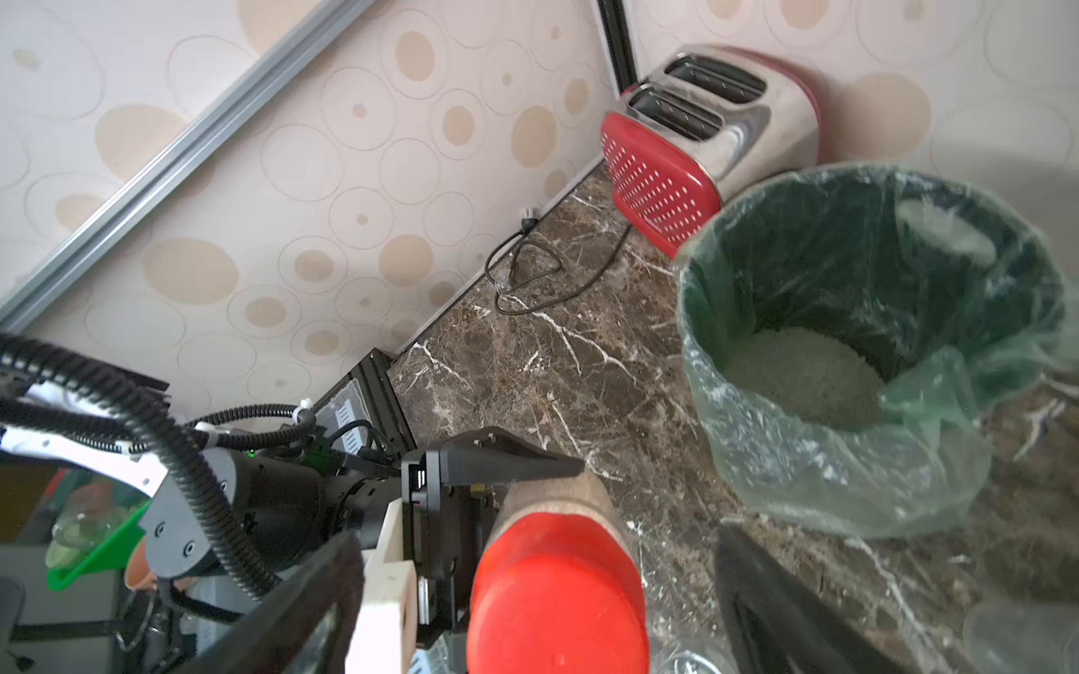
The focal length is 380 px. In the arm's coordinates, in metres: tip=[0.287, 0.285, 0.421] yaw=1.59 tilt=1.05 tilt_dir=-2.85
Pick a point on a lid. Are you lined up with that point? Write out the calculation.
Lid: pixel (554, 596)
Where the gripper would land, going straight down: (600, 557)
Offset right in the picture: about -0.014 m
Offset up in the picture: about -0.011 m
Picture right, in the arm's axes = (cos(yaw), sin(yaw)) = (cos(1.59), sin(1.59)) = (-0.019, 1.000)
Picture up, in the arm's axes = (-sin(yaw), cos(yaw)) = (-1.000, -0.019)
Move = offset right * picture right + offset up * picture up = -0.014 * (-0.019, 1.000) + (-0.011) * (-1.000, -0.019) = (0.011, -0.014) m
Goal = tip + move = (0.287, 0.285) + (0.011, -0.014) = (0.298, 0.271) m
Length of the move = sqrt(0.011^2 + (-0.014)^2) = 0.018 m
Lined up (within 0.02 m)? 0.018 < 0.02, so yes
